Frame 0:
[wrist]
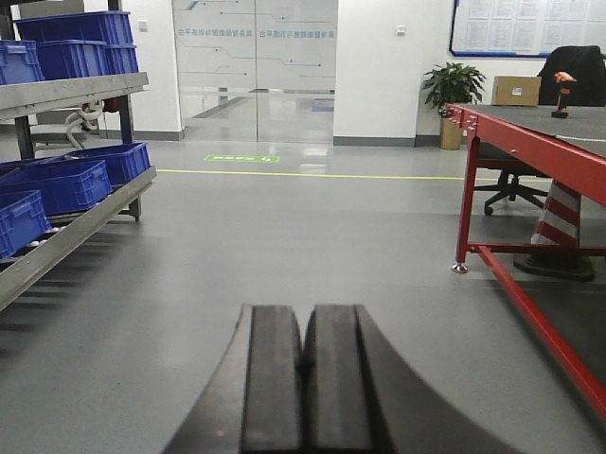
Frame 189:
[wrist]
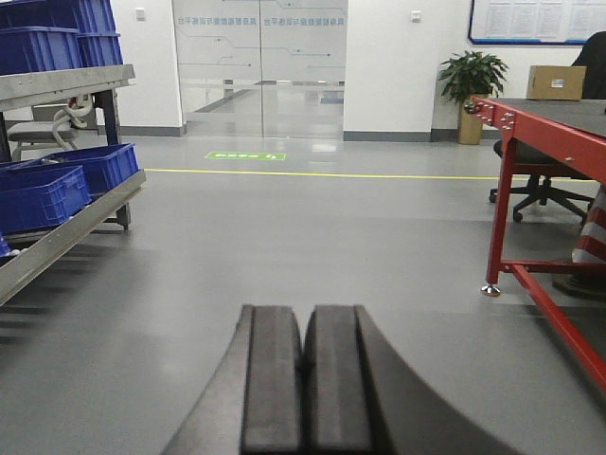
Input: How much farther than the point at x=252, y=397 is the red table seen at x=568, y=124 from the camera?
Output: about 1.45 metres
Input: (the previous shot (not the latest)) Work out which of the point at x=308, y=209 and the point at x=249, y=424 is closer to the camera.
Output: the point at x=249, y=424
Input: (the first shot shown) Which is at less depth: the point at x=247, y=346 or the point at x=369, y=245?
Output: the point at x=247, y=346
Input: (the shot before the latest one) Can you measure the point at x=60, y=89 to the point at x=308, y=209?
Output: about 1.65 metres
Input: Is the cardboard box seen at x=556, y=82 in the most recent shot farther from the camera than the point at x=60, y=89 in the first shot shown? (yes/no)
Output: yes
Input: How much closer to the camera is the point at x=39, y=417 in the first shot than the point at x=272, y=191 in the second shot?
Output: 2.11 metres
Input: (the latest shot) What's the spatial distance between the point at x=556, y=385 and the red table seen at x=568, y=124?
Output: about 0.84 metres
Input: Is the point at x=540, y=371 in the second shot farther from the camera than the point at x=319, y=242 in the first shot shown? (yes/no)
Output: no
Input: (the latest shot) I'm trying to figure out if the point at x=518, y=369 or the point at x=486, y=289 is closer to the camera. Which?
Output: the point at x=518, y=369
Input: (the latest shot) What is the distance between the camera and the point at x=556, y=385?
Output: about 1.49 metres
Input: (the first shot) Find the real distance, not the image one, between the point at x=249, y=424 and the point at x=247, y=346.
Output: about 0.02 metres
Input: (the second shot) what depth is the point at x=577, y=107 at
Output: about 1.96 metres
